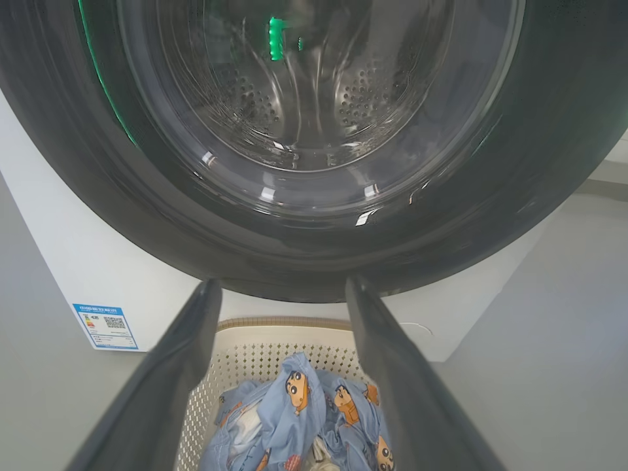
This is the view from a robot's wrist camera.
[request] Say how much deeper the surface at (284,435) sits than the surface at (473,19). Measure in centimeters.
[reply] Around 9.5 cm deeper.
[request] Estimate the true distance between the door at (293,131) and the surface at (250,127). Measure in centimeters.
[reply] About 4.4 cm.
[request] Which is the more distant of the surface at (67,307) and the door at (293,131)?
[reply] Looks like the surface at (67,307).
